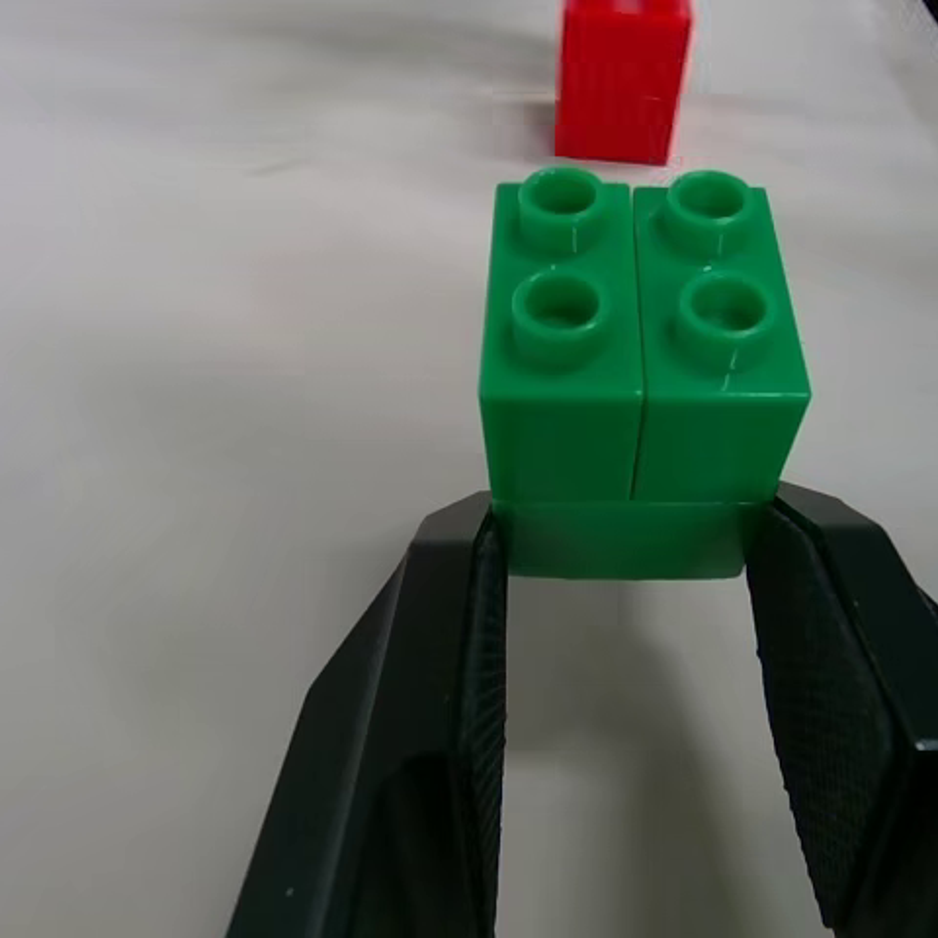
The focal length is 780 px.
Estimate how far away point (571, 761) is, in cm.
10.4
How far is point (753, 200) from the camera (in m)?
0.09
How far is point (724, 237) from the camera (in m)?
0.09
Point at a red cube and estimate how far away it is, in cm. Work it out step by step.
Pixel: (624, 77)
Edge pixels: (557, 75), (682, 83)
Apparent size = √((682 − 557)² + (83 − 75)²) = 125 px
Real size ≈ 3.0 cm
Depth = focal length × real size ÷ apparent size = 780 × 3.0 ÷ 125 = 18.7 cm
